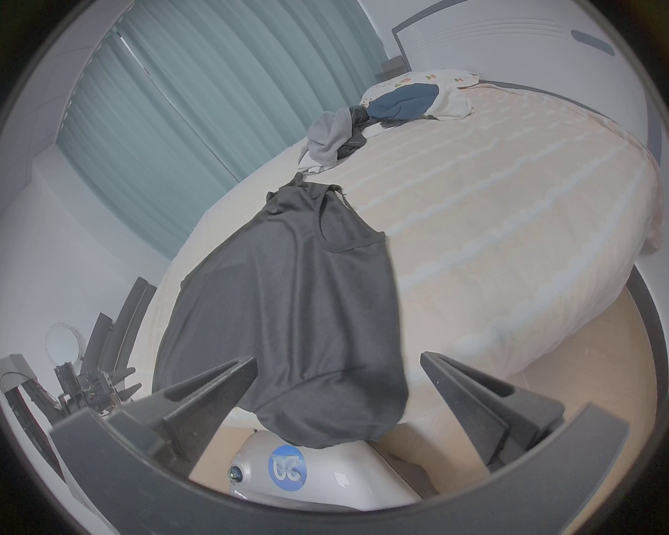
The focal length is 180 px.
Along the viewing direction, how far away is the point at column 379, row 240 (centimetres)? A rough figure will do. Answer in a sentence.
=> The point at column 379, row 240 has a depth from the camera of 21 centimetres.
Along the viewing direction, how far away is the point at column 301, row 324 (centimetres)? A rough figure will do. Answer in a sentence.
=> The point at column 301, row 324 has a depth from the camera of 19 centimetres.
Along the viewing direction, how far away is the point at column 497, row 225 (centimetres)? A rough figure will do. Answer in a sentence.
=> The point at column 497, row 225 has a depth from the camera of 15 centimetres.
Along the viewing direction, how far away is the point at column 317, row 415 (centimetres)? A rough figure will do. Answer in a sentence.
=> The point at column 317, row 415 has a depth from the camera of 13 centimetres.
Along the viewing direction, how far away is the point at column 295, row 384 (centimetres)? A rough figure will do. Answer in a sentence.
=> The point at column 295, row 384 has a depth from the camera of 15 centimetres.
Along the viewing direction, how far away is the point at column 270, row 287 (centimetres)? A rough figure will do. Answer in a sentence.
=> The point at column 270, row 287 has a depth from the camera of 26 centimetres.
